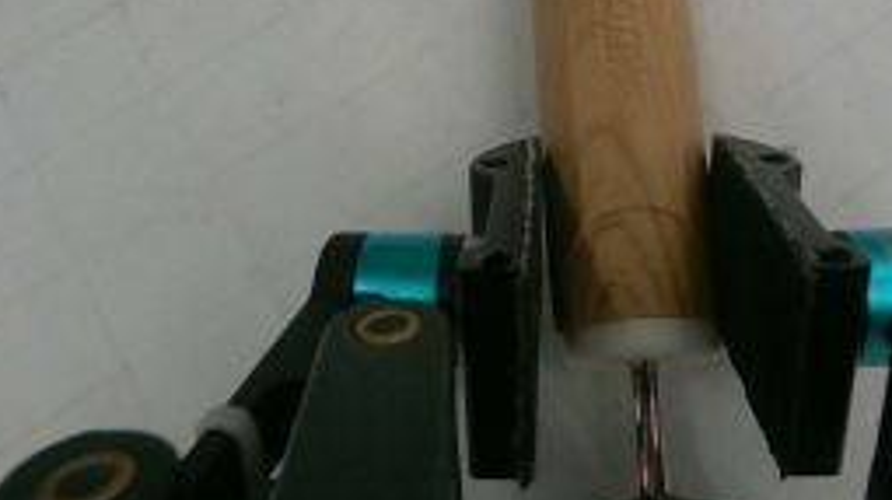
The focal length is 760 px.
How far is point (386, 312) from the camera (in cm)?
6.7
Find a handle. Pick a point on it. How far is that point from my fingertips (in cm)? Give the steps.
Where the fingertips would meet: at (608, 218), depth ≈ 11.2 cm
Handle: at (617, 78), depth ≈ 9.2 cm
Forward = object depth - fingertip depth = 9.2 - 11.2 = -2.0 cm
Right of the fingertips ≈ 0.0 cm
Down from the fingertips ≈ -1.8 cm
Distance = sqrt(forward^2 + right^2 + down^2) = sqrt((-2.0)^2 + 0.0^2 + (-1.8)^2) = 2.7 cm
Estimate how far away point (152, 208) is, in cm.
11.7
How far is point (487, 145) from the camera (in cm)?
11.8
